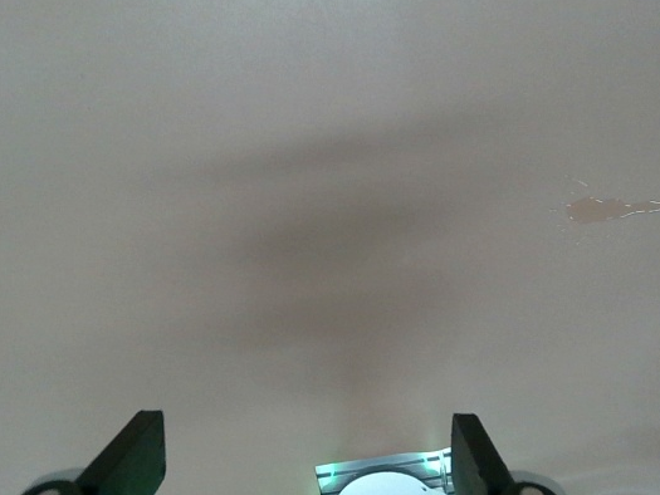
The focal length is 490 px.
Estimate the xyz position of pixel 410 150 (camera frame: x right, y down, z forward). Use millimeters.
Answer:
(86, -104, 516)

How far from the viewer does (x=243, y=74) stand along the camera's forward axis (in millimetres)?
483

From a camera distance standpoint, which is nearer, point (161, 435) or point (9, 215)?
point (161, 435)

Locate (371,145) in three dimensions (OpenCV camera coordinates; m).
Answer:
(0.044, -0.108, 0.513)

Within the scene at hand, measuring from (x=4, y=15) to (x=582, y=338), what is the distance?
2.400 ft

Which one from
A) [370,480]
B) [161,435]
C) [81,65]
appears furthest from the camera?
[370,480]

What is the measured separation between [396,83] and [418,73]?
2.3cm

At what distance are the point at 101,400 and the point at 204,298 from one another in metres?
0.215

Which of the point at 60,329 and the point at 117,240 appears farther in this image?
the point at 60,329

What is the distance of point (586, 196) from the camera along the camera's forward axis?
1.767 feet

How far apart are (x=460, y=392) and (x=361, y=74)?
427mm

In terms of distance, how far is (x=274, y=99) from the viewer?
0.493m

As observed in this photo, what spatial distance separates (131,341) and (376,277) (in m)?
0.313

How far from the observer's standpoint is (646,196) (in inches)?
21.22

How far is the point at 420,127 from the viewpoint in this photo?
506 mm

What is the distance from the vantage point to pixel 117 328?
60.1 cm

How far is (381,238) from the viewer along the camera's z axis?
55.6cm

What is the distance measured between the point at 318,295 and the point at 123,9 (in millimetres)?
359

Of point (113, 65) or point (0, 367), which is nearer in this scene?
point (113, 65)

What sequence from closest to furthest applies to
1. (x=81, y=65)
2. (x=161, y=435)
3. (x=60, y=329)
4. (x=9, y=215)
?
1. (x=161, y=435)
2. (x=81, y=65)
3. (x=9, y=215)
4. (x=60, y=329)

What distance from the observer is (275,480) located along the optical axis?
2.335 ft

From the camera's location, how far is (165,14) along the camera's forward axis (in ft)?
1.508

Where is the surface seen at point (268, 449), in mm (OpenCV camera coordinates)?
(-86, 282, 686)
